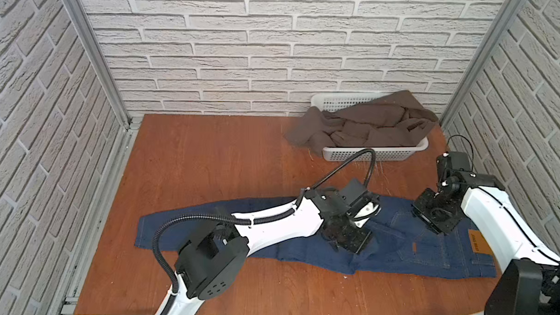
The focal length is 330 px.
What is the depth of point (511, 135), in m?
0.95
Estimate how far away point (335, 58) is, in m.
1.09
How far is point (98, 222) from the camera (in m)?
1.00
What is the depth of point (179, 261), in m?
0.55
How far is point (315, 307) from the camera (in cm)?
83.5
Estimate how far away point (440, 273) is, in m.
0.88
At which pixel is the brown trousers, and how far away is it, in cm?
(396, 118), 115.0 cm
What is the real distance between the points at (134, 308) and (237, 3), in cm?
85.1
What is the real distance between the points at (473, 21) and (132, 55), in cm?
104.8
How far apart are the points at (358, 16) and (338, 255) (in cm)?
68.8
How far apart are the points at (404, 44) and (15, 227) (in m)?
1.14
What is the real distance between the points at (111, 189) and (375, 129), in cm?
89.3
